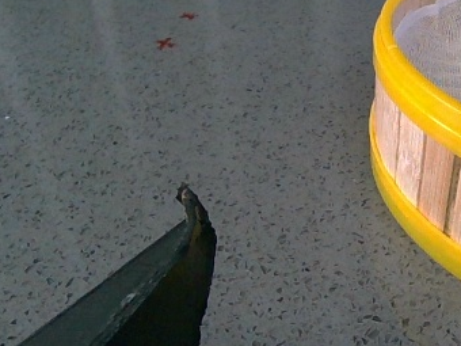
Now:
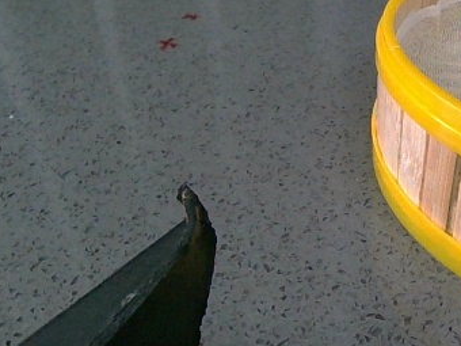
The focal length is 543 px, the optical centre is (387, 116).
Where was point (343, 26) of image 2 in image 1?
[341, 25]
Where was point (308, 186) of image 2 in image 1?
[305, 187]
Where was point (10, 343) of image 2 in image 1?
out of view
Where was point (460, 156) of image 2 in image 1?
[457, 157]
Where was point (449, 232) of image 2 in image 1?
[447, 233]
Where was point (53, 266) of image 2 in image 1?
[48, 268]
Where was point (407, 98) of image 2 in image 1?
[404, 98]
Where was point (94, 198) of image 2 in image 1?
[90, 199]
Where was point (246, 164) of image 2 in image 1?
[243, 165]
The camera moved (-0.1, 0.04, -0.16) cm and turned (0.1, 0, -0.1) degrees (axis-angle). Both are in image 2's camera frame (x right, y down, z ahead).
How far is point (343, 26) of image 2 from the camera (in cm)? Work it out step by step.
Match in image 1: (341, 25)
Lens distortion: small
Without the rotation = (341, 25) rotated by (-0.1, 0, 0.1) degrees = (341, 26)
Disparity in x = 341 − 343 = -2 px, too small to triangulate
Depth by eye ≈ 40.0 cm
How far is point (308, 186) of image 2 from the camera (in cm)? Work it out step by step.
Match in image 1: (305, 187)
Lens distortion: small
Without the rotation = (305, 187) rotated by (-0.1, 0, 0.1) degrees = (305, 188)
Disparity in x = 305 − 308 = -3 px, too small to triangulate
Depth by eye ≈ 24.3 cm
